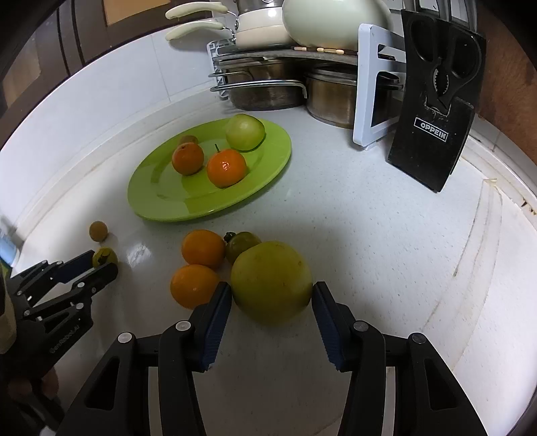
Query: Wiping the photo from its right edge toward its left edge, which gets reached sooner, the green apple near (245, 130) or the black knife block near (429, 140)?
[A] the black knife block
[B] the green apple
Result: A
Query: If the large yellow-green fruit near (271, 277) and the black knife block near (429, 140) swapped places, would the large yellow-green fruit near (271, 277) look bigger to the camera afterward?
[A] yes
[B] no
Result: B
Query: Which of the large yellow-green fruit near (271, 277) or the green apple would a ball rolled straight from the camera at constant speed hit first, if aimed at each in turn?
[A] the large yellow-green fruit
[B] the green apple
Result: A
Query: Which of the large yellow-green fruit near (271, 277) or the black knife block near (429, 140) would come nearer the other if slid rightward in the camera's view?
[A] the black knife block
[B] the large yellow-green fruit
Result: B
Query: Viewed upside down, would the black knife block near (429, 140) look higher in the photo than the large yellow-green fruit near (271, 277)?
[A] yes
[B] no
Result: B
Query: To push the plate near (159, 194) off the farther of the photo's left and right edges, which side of it do I poke, left or right?
[A] left
[B] right
Result: A
